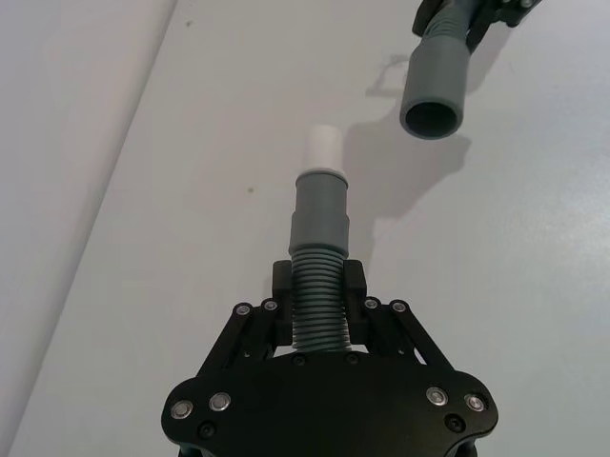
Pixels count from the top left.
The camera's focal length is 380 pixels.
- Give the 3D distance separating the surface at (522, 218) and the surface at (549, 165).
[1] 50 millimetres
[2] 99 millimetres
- 1
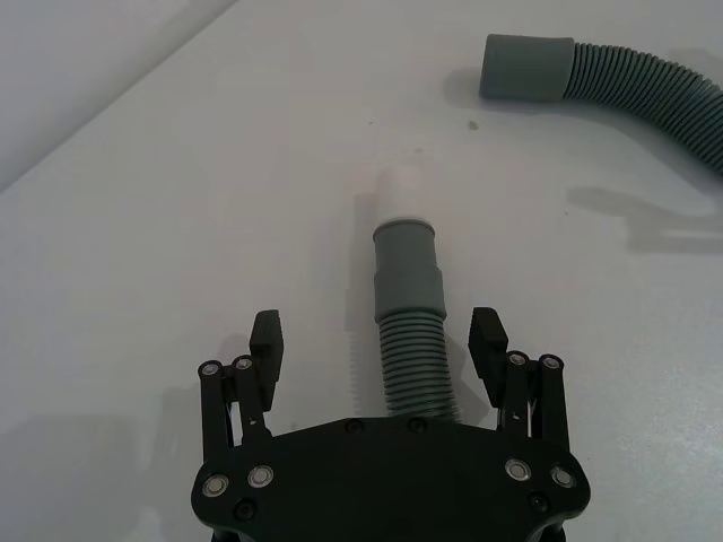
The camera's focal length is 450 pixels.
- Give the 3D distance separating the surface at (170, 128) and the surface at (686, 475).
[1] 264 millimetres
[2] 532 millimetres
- 1
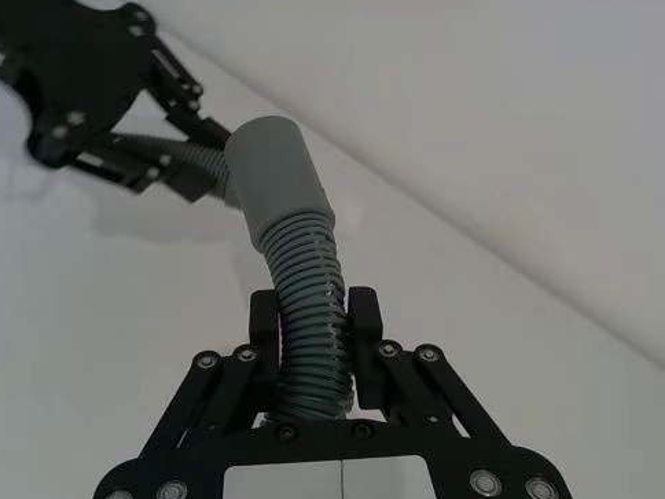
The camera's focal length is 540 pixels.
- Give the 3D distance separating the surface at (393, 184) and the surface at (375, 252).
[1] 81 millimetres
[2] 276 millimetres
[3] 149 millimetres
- 1
